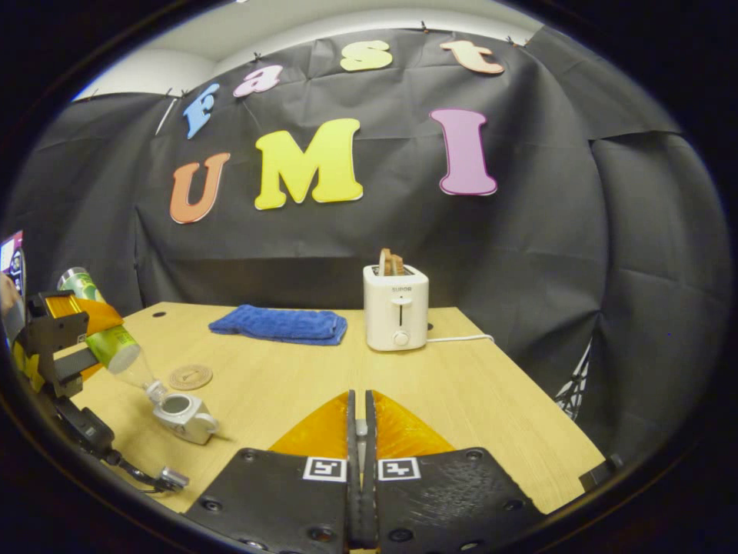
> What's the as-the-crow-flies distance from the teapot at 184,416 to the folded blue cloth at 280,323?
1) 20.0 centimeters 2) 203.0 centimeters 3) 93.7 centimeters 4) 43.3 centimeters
4)
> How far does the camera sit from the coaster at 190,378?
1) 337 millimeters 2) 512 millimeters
1)
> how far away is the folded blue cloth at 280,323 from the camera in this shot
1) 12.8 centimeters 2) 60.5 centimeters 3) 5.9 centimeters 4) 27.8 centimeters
2)
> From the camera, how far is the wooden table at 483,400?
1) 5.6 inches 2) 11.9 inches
2)
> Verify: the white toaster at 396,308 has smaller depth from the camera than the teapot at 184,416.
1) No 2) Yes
1)
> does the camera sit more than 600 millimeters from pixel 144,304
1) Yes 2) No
1)
